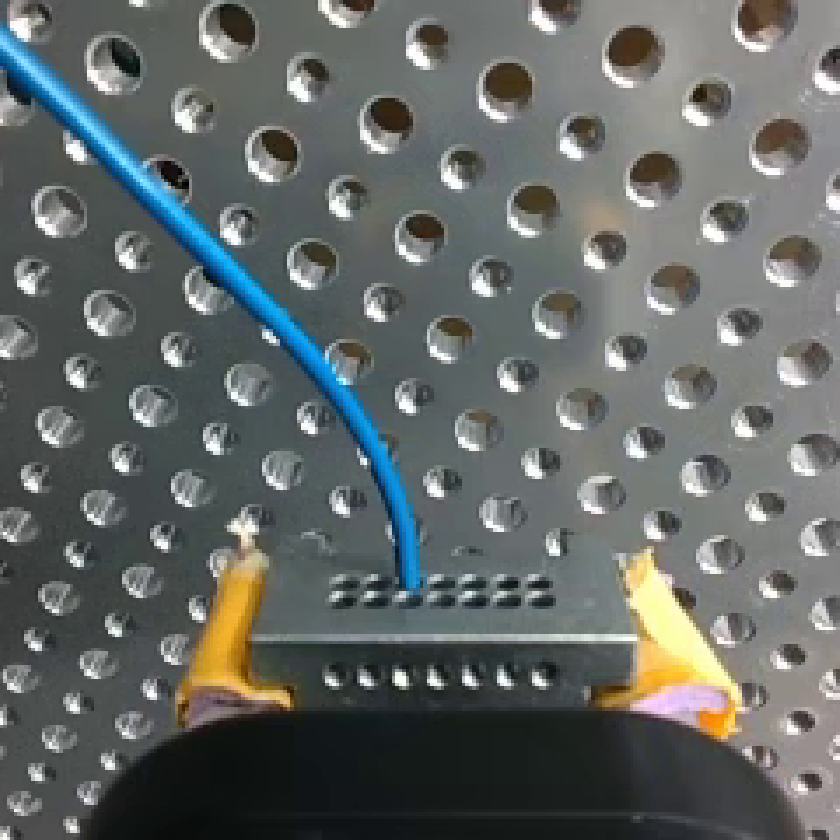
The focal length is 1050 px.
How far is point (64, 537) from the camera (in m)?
0.225
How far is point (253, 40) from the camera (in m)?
0.175
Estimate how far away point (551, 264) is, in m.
0.185
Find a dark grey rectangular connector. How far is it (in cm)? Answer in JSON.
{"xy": [509, 638], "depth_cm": 12.0}
